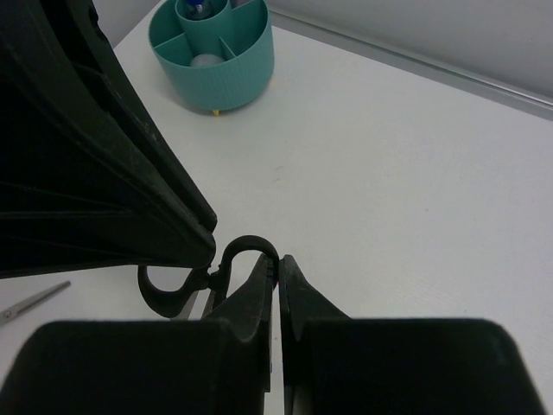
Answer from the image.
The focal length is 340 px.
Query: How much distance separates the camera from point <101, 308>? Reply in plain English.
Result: Roughly 0.374 m from the viewpoint.
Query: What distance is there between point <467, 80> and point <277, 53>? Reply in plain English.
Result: Looks like 0.277 m.
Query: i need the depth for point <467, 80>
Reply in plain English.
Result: The depth is 0.481 m.
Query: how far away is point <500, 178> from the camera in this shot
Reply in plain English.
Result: It's about 0.393 m away.
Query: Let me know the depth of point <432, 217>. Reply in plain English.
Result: 0.382 m or so.
